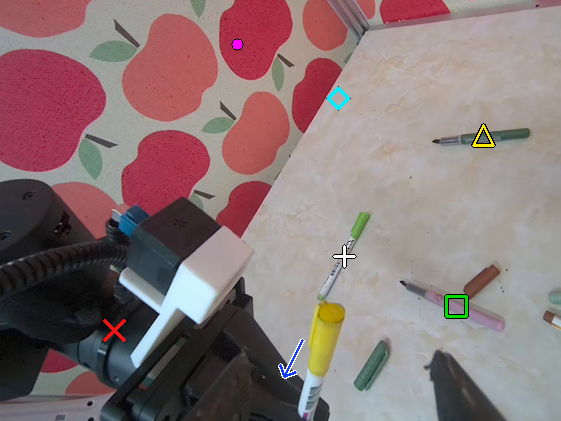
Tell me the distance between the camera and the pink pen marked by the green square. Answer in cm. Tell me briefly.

29.5 cm or so.

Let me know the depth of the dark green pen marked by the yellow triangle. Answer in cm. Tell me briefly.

Estimated at 33.9 cm.

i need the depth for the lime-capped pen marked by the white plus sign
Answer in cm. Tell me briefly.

45.0 cm, roughly.

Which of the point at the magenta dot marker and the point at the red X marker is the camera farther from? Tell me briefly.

The point at the magenta dot marker is further.

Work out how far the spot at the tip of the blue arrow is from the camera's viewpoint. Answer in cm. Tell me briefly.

18.9 cm, roughly.

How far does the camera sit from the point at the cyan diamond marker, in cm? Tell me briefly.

Its depth is about 64.8 cm.

